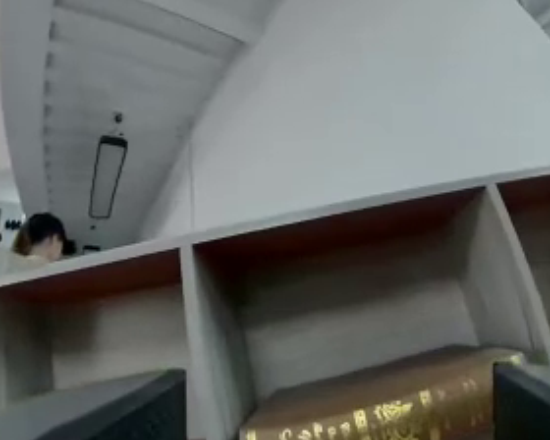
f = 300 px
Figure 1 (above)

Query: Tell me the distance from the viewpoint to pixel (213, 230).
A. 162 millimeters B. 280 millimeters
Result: B.
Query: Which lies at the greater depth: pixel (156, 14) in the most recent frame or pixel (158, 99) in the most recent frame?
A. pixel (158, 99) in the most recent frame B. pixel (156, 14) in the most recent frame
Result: A.
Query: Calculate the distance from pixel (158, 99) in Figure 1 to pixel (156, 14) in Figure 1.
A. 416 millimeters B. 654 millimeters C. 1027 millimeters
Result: B.
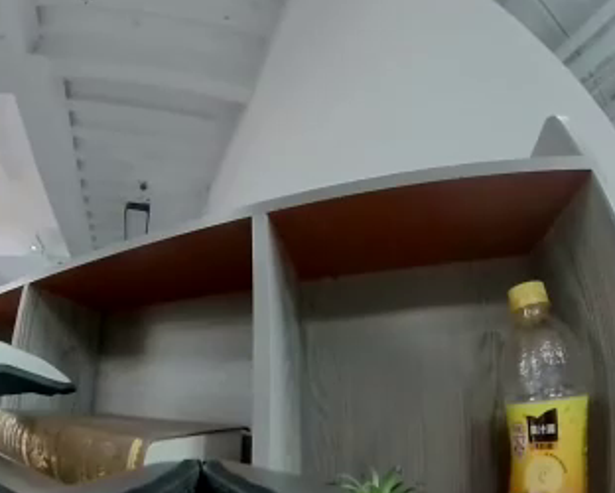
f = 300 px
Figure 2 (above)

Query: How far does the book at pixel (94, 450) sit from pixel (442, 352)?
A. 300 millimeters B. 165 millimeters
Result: A.
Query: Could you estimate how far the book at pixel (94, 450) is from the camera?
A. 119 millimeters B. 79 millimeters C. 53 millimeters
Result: A.
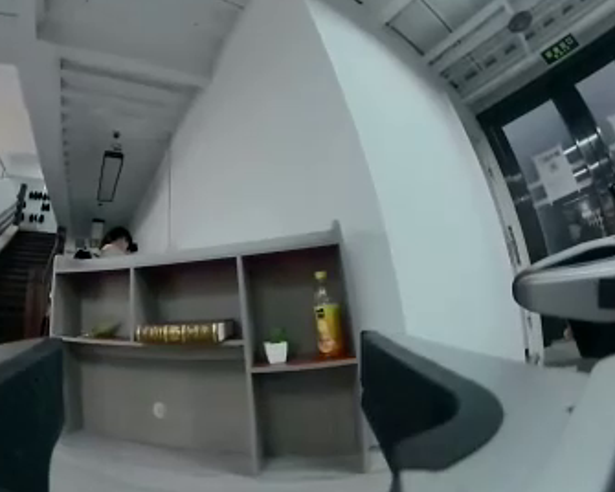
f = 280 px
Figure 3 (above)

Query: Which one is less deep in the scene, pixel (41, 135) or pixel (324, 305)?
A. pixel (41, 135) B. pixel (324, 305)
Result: B.
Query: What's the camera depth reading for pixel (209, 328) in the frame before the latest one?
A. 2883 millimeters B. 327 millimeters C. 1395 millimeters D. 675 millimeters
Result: B.
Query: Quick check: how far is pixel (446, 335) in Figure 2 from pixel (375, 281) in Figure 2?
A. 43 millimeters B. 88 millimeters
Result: B.
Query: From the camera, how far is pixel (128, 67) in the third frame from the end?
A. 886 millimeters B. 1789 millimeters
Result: B.
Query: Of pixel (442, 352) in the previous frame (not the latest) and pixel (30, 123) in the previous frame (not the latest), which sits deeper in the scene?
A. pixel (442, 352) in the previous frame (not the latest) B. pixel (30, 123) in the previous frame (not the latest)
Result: B.
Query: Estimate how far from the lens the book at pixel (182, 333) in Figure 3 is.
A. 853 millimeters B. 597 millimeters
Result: B.
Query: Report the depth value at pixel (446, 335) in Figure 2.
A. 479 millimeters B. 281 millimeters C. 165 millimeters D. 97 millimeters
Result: B.
